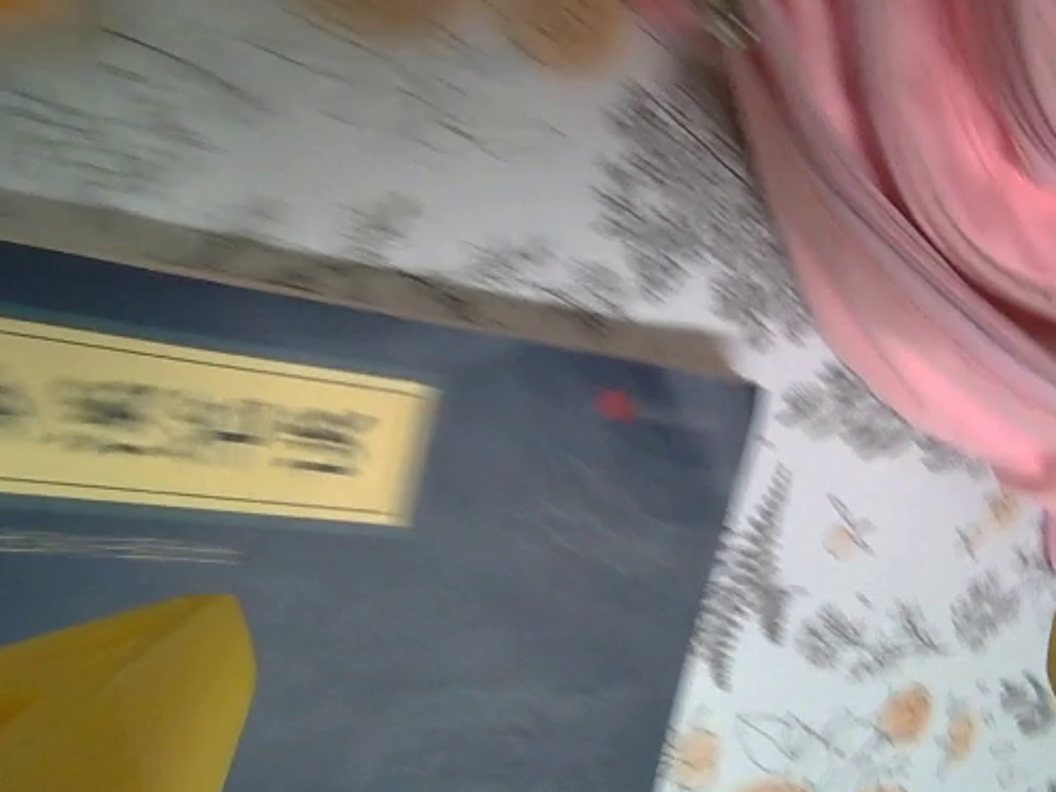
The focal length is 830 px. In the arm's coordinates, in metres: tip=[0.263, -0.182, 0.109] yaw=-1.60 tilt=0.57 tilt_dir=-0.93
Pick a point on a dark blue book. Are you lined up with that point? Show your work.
Dark blue book: pixel (458, 524)
Where the gripper would land: (456, 449)
Gap right in the image ≈ -0.001 m
Gap up in the image ≈ -0.017 m
Image right, in the arm's axes = (cos(yaw), sin(yaw)) = (cos(-1.60), sin(-1.60)) = (-0.029, -1.000)
Image up, in the arm's axes = (-sin(yaw), cos(yaw)) = (1.000, -0.029)
Move = gap right · image right + gap up · image up = -0.001 · (-0.029, -1.000) + (-0.017) · (1.000, -0.029) = (-0.017, 0.001) m
New position = tip + move = (0.263, -0.182) + (-0.017, 0.001) = (0.246, -0.181) m
Length of the move = √((-0.017)² + 0.001²) = 0.017 m
Lined up (within 0.02 m)? 0.017 < 0.02, so yes
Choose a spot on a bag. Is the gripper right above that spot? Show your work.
Bag: pixel (1016, 67)
Where the gripper would land: (456, 449)
Gap right in the image ≈ 0.104 m
Gap up in the image ≈ 0.076 m
Image right, in the arm's axes = (cos(yaw), sin(yaw)) = (cos(-1.60), sin(-1.60)) = (-0.029, -1.000)
Image up, in the arm's axes = (-sin(yaw), cos(yaw)) = (1.000, -0.029)
Move = gap right · image right + gap up · image up = 0.104 · (-0.029, -1.000) + 0.076 · (1.000, -0.029) = (0.073, -0.106) m
New position = tip + move = (0.263, -0.182) + (0.073, -0.106) = (0.336, -0.288) m
Length of the move = √(0.073² + (-0.106)²) = 0.129 m
Lined up (within 0.02 m)? 0.129 ≥ 0.02, so no
